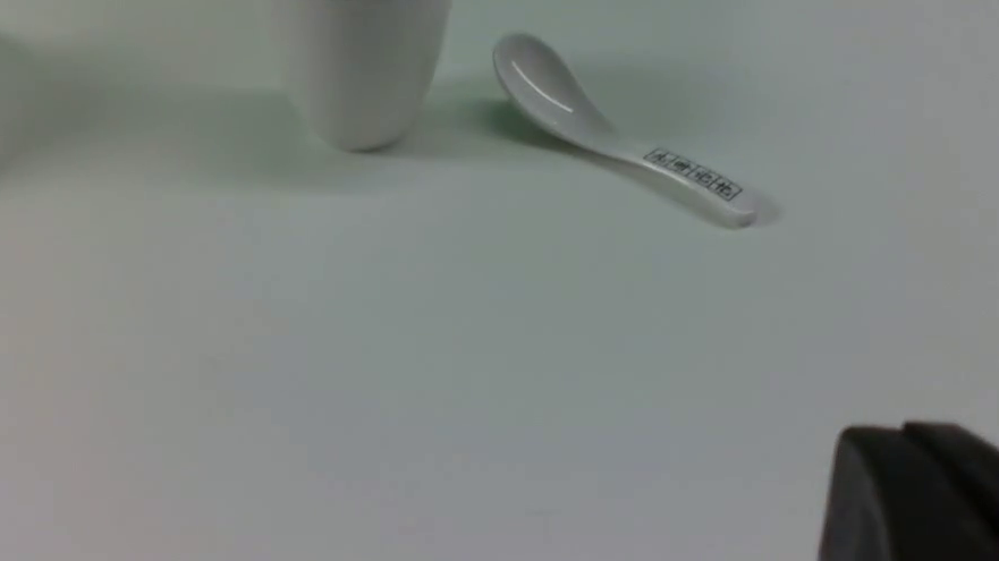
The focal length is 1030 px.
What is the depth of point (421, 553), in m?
0.269
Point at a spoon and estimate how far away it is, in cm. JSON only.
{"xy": [544, 91], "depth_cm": 42.9}
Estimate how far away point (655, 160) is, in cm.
41.6
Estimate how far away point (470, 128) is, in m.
0.440
